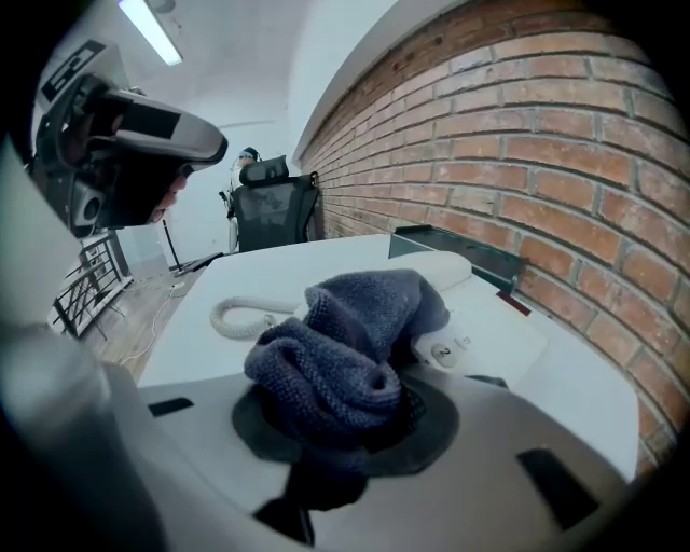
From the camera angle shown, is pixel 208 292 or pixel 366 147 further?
pixel 366 147

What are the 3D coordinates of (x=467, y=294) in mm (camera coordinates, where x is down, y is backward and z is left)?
(19, -144, -120)

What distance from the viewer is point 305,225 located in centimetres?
140.0

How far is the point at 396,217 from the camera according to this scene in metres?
0.552

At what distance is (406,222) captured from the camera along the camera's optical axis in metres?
0.508

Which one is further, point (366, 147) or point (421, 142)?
point (366, 147)

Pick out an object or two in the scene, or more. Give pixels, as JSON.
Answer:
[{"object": "blue-grey cloth", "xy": [346, 334]}, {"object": "coiled cord", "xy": [219, 320]}]

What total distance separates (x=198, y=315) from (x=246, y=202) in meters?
0.992

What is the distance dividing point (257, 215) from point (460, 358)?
3.811ft

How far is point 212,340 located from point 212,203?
3101 millimetres

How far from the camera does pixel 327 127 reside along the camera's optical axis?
3.104 ft

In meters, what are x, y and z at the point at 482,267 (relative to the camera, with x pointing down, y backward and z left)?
(-0.012, -0.194, -0.189)

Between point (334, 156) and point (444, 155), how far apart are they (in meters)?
0.867

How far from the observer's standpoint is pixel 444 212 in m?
0.369

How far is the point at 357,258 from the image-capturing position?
16.00 inches

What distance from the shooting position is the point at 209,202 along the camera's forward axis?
2.063m

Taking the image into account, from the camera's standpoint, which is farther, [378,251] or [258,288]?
[378,251]

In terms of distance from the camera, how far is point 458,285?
157 mm
